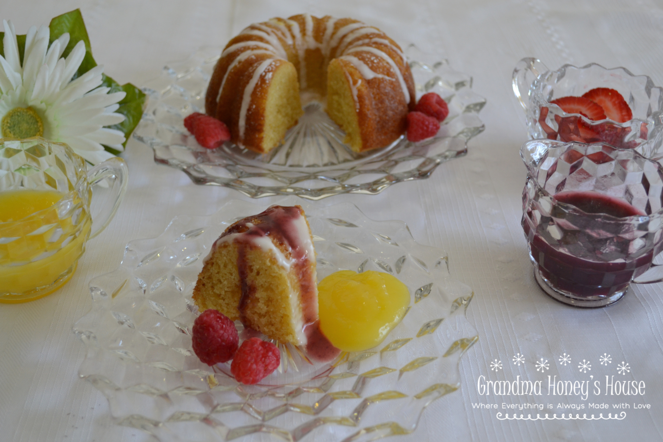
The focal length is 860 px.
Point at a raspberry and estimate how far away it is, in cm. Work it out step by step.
Location: (214, 337)
Endpoints: (209, 309), (218, 361)
Apparent span = sqrt((218 - 209)**2 + (361 - 309)**2) = 53 px
Actual span ~ 2.4 cm
Depth = focal length * actual span / apparent span = 860 * 2.4 / 53 = 38.9 cm
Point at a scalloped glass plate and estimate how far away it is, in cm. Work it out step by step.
Location: (306, 140)
Endpoints: (133, 135), (478, 132)
Apparent span = sqrt((478 - 133)**2 + (135 - 132)**2) = 345 px
Actual span ~ 20.7 cm
Depth = focal length * actual span / apparent span = 860 * 20.7 / 345 = 51.6 cm
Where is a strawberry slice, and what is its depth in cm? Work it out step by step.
Location: (581, 107)
Endpoints: (550, 101), (605, 114)
Apparent span = sqrt((605 - 550)**2 + (114 - 101)**2) = 57 px
Actual span ~ 3.2 cm
Depth = focal length * actual span / apparent span = 860 * 3.2 / 57 = 48.3 cm
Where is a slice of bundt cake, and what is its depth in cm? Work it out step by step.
Location: (264, 274)
Endpoints: (255, 216), (273, 338)
Apparent span = sqrt((273 - 255)**2 + (338 - 216)**2) = 123 px
Actual span ~ 5.9 cm
Depth = focal length * actual span / apparent span = 860 * 5.9 / 123 = 41.3 cm
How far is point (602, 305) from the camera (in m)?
0.42
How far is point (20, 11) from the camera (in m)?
0.67
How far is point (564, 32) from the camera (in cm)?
64.6
